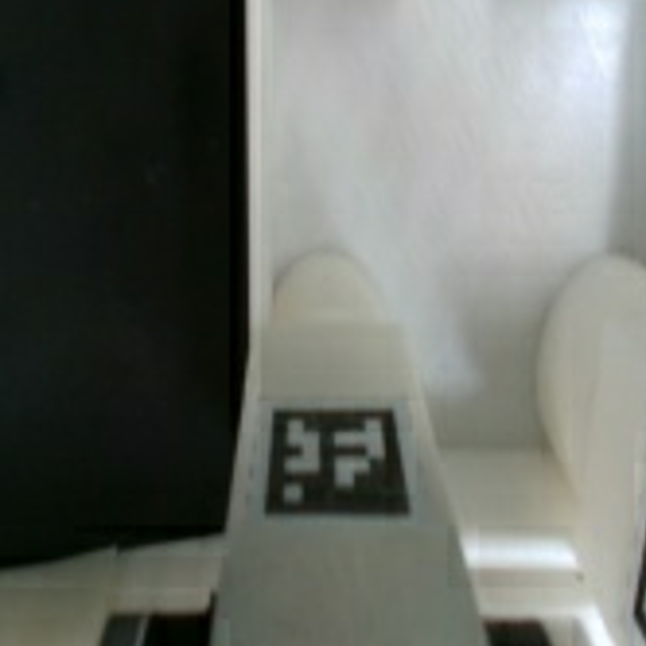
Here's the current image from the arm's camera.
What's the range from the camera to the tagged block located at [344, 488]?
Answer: Its depth is about 7.7 cm.
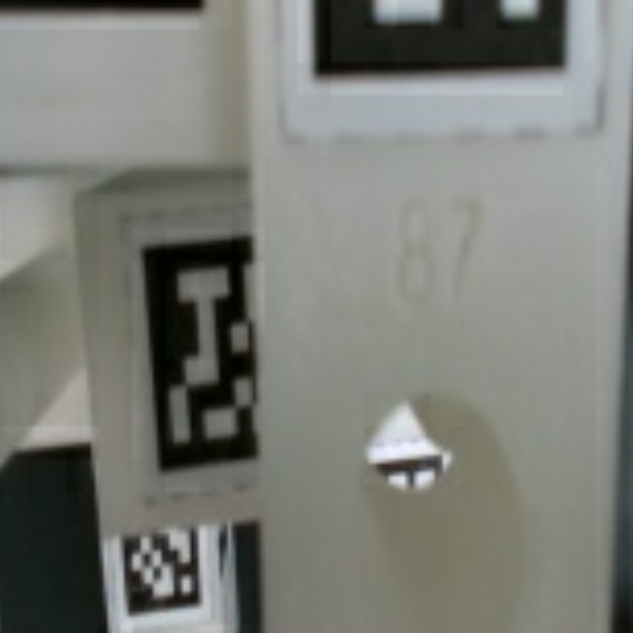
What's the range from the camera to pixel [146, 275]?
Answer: Its depth is about 10.6 cm.
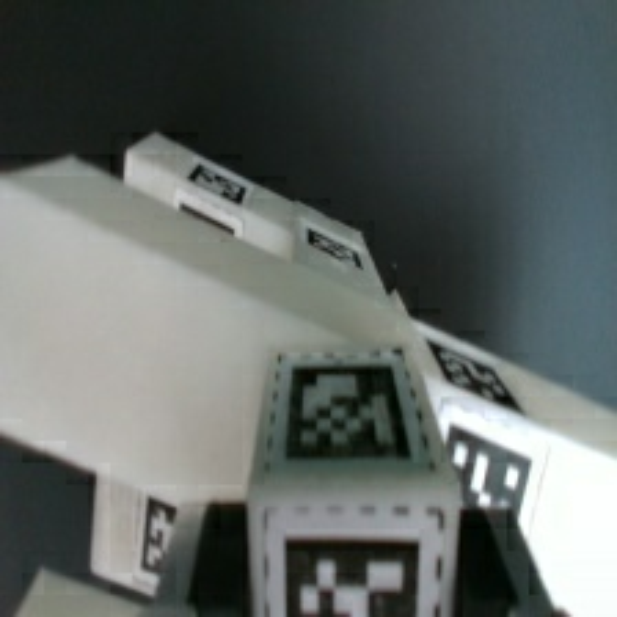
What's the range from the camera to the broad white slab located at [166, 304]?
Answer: Its depth is about 9.4 cm.
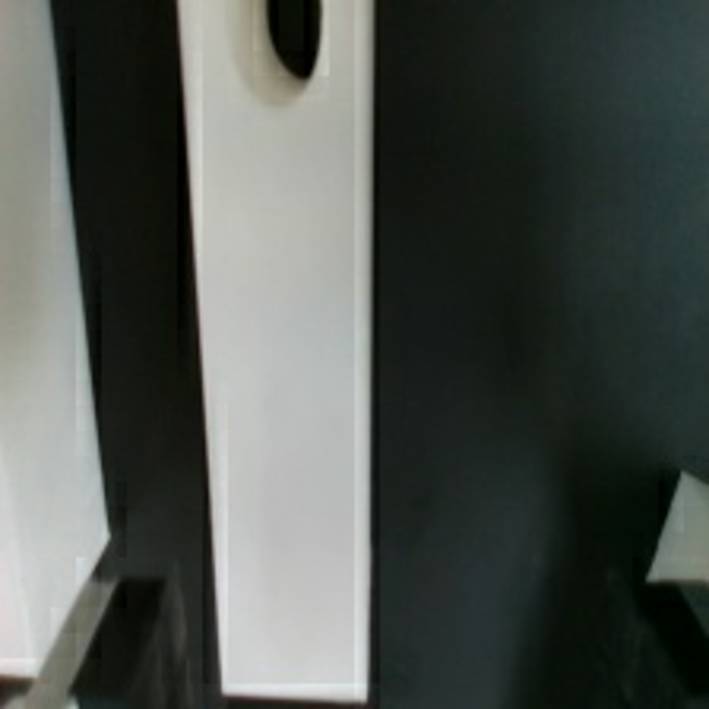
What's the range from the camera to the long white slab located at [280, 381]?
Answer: Its depth is about 9.1 cm.
